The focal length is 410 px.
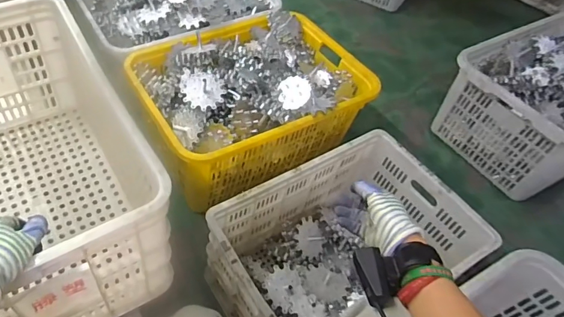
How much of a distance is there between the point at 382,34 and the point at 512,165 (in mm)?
971

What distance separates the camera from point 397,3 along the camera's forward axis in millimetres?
2411

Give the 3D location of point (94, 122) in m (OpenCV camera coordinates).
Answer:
(-0.430, -0.083, 0.886)

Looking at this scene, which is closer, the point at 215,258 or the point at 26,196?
the point at 26,196

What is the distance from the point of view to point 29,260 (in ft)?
1.314

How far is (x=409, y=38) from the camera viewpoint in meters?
2.153

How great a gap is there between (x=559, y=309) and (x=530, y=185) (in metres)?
0.559

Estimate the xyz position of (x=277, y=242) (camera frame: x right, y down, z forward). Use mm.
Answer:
(-24, 285, 1419)

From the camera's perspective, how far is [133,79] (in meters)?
1.339

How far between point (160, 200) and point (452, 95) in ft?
4.987

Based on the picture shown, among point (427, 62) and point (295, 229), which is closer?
point (295, 229)

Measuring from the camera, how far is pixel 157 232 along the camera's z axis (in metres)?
0.544

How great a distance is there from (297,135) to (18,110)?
0.893 metres

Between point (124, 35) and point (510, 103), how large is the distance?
1393 millimetres

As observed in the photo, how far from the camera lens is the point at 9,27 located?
2.241 ft

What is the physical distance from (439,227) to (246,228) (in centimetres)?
55.8

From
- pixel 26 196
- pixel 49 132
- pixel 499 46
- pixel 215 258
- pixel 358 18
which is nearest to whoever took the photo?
pixel 26 196

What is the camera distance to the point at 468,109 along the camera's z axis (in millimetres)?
1704

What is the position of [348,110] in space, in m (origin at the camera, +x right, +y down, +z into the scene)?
(0.217, -0.165, 1.493)

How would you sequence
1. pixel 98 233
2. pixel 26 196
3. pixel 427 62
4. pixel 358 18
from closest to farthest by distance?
pixel 98 233
pixel 26 196
pixel 427 62
pixel 358 18

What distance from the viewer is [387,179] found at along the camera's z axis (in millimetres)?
1406

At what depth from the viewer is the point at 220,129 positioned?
4.441 ft

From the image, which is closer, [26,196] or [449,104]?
[26,196]
